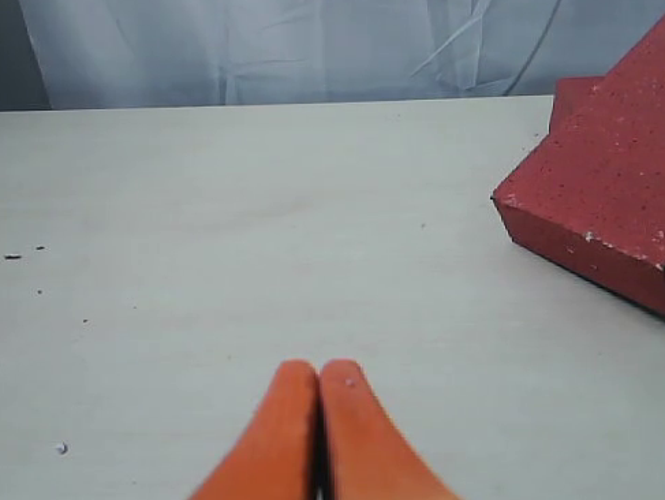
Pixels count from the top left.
Operator: What's the depth of pixel 552,223 in this frame? Use m.
Robot: 0.405 m
Operator: Depth of pixel 336,161 from the viewer? Use m.
Robot: 0.577 m
Operator: Depth to pixel 380,159, please. Use m.
Robot: 0.577 m
Operator: Using depth, how far is pixel 552,223 from pixel 71,318? Use m.
Robot: 0.295 m
Operator: Guess how far pixel 567,409 is from the lens. Use m.
Robot: 0.344 m
Operator: Tell which is farther away: pixel 71,318 or pixel 111,196.
Robot: pixel 111,196
